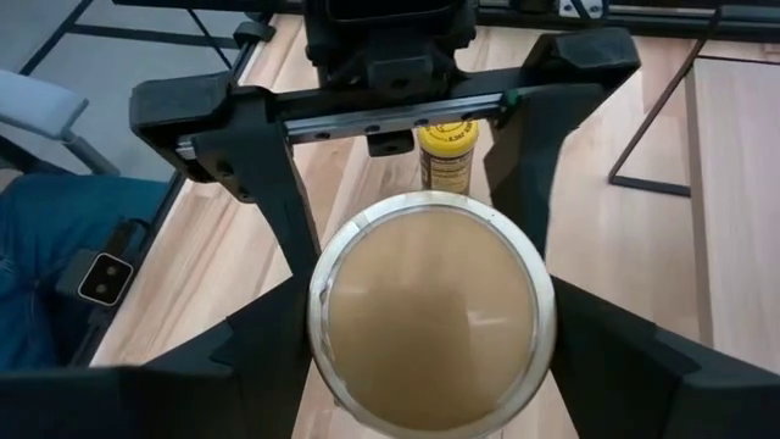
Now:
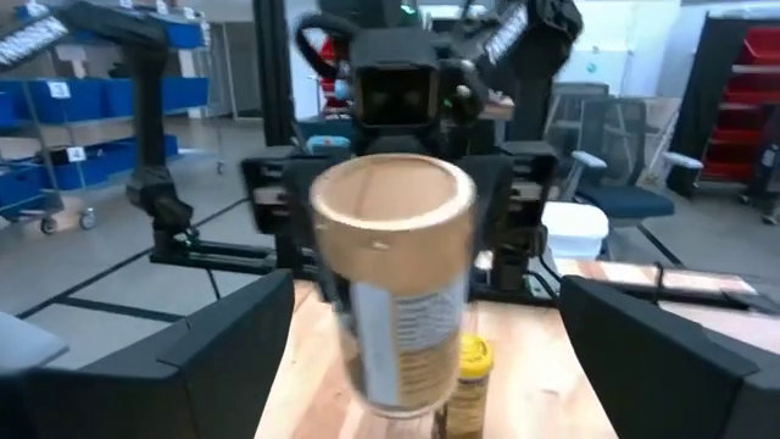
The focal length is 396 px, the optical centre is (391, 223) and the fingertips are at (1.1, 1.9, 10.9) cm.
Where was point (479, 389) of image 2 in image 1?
[461, 163]
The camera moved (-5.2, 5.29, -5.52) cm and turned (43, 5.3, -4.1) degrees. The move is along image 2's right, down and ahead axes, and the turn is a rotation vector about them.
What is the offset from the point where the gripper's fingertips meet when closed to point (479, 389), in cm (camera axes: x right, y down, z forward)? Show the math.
Match in image 1: (461, 163)
Lens distortion: small
With the camera's turn undone = (461, 163) rotated by (-43, -5.3, 4.1) degrees = (424, 498)
Parallax in y = 498 − 389 = 109 px
Pixels from centre = 498 − 223 = 275 px
Depth = (focal length × move down − pixels from centre × move ahead) ÷ parallax = (396 × 5.29 − 275 × (-5.52)) ÷ 109 = (2094.84 − (-1518)) ÷ 109 = 3612.84 ÷ 109 = 33.1 cm
Right of the camera = (x − centre x) × depth ÷ focal length = (479 − 391) × 33.1 ÷ 396 = 7.4 cm
Down from the camera = (y − centre y) × depth ÷ focal length = (389 − 223) × 33.1 ÷ 396 = 13.9 cm
Offset = (right, down, depth) − fingertips = (7.4, 13.9, 33.1) − (1.1, 1.9, 10.9) = (6.3, 12.0, 22.2) cm
Between the fingers? no
